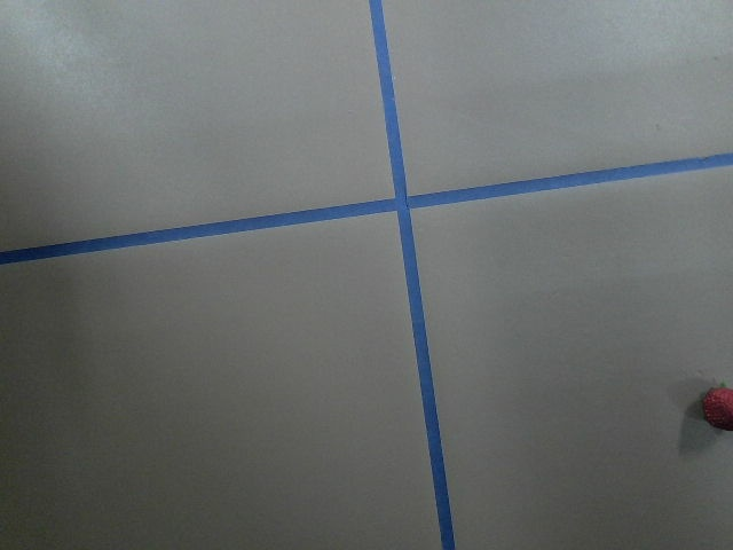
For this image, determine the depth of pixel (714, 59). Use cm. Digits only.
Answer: 41.6
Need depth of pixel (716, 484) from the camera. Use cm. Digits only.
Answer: 40.0
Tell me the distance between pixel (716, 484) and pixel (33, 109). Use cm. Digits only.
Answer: 61.4
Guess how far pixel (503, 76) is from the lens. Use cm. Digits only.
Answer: 42.2
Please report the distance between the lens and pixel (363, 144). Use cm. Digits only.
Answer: 42.3
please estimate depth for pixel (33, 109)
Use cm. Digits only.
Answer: 43.6
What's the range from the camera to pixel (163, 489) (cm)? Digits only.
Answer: 41.7
